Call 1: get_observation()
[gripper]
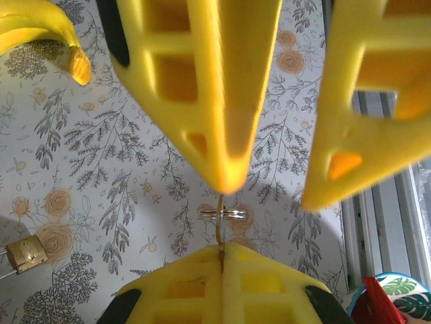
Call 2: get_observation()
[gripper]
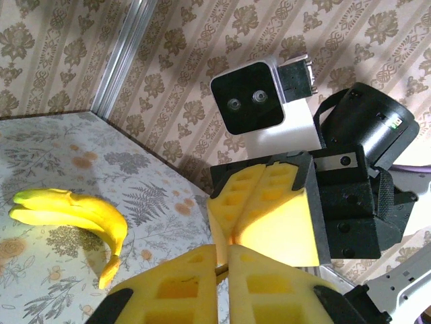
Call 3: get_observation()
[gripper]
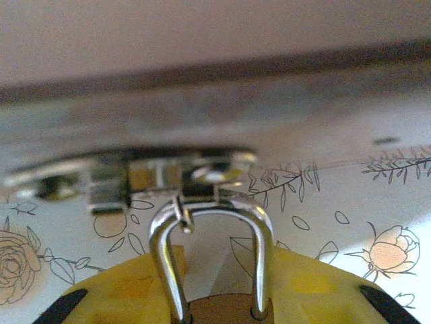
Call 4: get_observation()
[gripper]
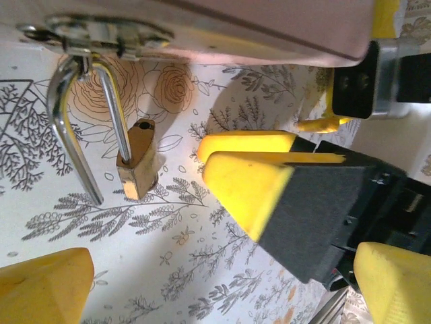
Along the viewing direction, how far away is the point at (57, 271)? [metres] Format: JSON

{"estimate_m": 0.077}

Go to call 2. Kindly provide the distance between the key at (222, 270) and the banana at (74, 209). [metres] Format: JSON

{"estimate_m": 0.357}

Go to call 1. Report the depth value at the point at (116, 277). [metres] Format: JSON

{"estimate_m": 0.262}

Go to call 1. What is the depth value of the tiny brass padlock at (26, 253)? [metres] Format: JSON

{"estimate_m": 0.248}

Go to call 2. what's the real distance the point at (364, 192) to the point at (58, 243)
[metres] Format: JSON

{"estimate_m": 0.400}

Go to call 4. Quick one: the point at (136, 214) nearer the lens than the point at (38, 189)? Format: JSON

{"estimate": false}

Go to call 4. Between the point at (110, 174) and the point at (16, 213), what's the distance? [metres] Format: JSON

{"estimate_m": 0.041}

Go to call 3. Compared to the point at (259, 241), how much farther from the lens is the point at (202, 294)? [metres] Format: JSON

{"estimate_m": 0.023}

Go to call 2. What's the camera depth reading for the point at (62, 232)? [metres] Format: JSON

{"estimate_m": 0.393}

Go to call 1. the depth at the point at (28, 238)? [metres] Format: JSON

{"estimate_m": 0.258}

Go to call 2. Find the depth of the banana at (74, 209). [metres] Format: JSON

{"estimate_m": 0.376}

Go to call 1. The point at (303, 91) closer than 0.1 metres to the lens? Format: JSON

{"estimate": false}

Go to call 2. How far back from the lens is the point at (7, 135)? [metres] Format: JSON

{"estimate_m": 0.499}

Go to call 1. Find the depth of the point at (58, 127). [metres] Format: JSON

{"estimate_m": 0.313}

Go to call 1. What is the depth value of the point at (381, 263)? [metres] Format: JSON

{"estimate_m": 0.274}

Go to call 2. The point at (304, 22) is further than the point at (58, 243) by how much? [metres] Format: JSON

{"estimate_m": 0.241}

